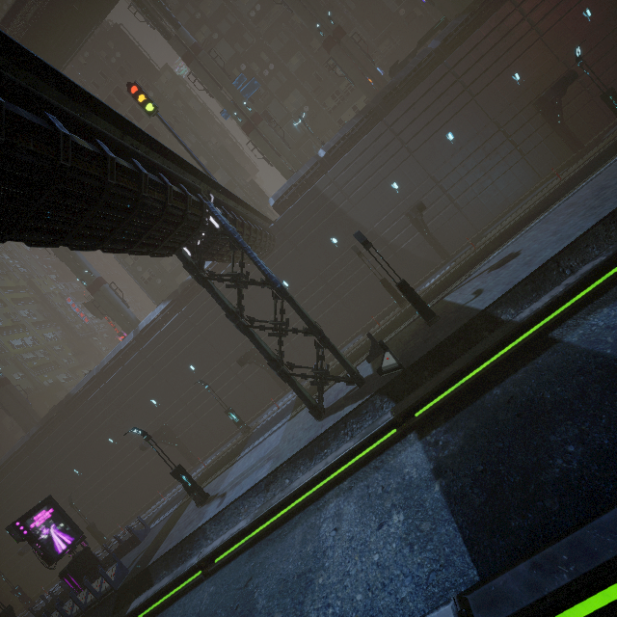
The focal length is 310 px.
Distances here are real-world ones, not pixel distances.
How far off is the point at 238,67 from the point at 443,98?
24.2 meters

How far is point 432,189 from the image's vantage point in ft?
82.7

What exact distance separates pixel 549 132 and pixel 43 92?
101ft

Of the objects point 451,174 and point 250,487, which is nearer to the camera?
point 250,487

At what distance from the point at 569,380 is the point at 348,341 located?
18.6 m

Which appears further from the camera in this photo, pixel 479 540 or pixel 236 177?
pixel 236 177

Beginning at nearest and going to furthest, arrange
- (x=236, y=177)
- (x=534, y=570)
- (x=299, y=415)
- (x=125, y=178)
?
(x=534, y=570) < (x=125, y=178) < (x=299, y=415) < (x=236, y=177)

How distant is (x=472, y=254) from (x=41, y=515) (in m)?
30.8

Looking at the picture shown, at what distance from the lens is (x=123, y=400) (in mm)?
30688

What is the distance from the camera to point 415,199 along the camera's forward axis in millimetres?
25234

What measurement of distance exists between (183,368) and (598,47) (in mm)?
42086

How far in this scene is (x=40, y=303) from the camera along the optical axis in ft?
207

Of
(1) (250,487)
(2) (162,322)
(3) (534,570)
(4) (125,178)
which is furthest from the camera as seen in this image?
(2) (162,322)

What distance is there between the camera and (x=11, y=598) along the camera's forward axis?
35.7 meters

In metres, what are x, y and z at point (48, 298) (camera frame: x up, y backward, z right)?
(2.09, -63.78, -53.72)

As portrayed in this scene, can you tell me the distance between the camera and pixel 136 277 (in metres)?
39.7

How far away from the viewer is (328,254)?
2681cm

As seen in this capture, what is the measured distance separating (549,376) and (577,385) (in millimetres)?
871

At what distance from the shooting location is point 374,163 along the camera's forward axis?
25.3 meters

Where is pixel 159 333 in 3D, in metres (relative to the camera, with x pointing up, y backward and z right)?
(-2.34, -29.39, -14.19)

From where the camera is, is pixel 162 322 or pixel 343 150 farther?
pixel 162 322

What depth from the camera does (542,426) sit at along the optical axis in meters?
7.00

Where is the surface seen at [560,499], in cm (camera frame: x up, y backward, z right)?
(-340, -548, 448)
